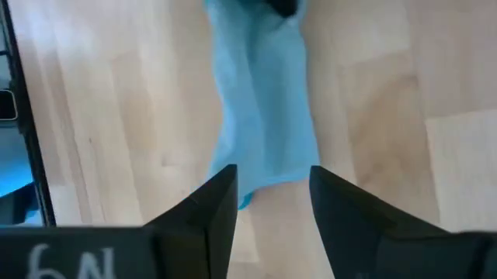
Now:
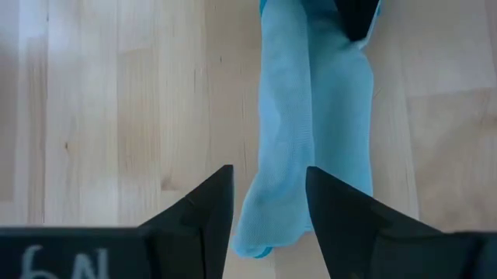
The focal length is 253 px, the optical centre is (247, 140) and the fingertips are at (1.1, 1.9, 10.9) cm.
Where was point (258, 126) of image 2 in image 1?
[220, 107]
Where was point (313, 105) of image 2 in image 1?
[255, 85]
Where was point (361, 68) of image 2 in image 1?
[293, 45]
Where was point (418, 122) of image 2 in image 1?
[349, 86]
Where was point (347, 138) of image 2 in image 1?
[288, 108]
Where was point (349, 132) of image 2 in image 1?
[289, 103]
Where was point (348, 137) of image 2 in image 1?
[288, 107]
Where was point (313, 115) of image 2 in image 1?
[257, 94]
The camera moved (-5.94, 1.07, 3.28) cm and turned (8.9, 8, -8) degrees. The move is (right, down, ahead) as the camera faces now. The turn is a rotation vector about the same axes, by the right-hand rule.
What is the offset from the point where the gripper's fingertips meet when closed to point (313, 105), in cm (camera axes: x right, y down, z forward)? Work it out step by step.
In image 1: (255, 85)
Lens distortion: small
With the camera's turn undone = (255, 85) rotated by (-8.9, -8, 8) degrees = (225, 124)
Disparity in x = 225 - 313 = -88 px
Pixels from centre = 225 - 247 = -22 px
Depth = (focal length * move right - pixels from centre * move ahead) / disparity = (253 * (-5.94) - (-22) * 3.28) / (-88) = (-1502.82 - (-72.16)) / (-88) = -1430.66 / (-88) = 16.3 cm
Right of the camera = (x - centre x) * depth / focal length = (313 - 247) * 16.3 / 253 = 4.3 cm
Down from the camera = (y - centre y) * depth / focal length = (105 - 140) * 16.3 / 253 = -2.3 cm
Offset = (right, down, depth) - fingertips = (4.3, -2.3, 16.3) - (1.1, 1.9, 10.9) = (3.2, -4.2, 5.4) cm
If I closed now, would that point be between the fingertips? no
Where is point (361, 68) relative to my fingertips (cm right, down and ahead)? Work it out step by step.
In image 1: (293, 45)
Lens distortion: small
With the camera's turn undone = (293, 45) rotated by (-8.9, -8, 8) degrees = (265, 93)
Disparity in x = 265 - 361 = -96 px
Pixels from centre = 265 - 247 = 18 px
Depth = (focal length * move right - pixels from centre * move ahead) / disparity = (253 * (-5.94) - 18 * 3.28) / (-96) = (-1502.82 - 59.04) / (-96) = -1561.86 / (-96) = 16.3 cm
Right of the camera = (x - centre x) * depth / focal length = (361 - 247) * 16.3 / 253 = 7.3 cm
Down from the camera = (y - centre y) * depth / focal length = (68 - 140) * 16.3 / 253 = -4.6 cm
Offset = (right, down, depth) - fingertips = (7.3, -4.6, 16.3) - (1.1, 1.9, 10.9) = (6.2, -6.5, 5.4) cm
If I closed now, would that point be between the fingertips? no
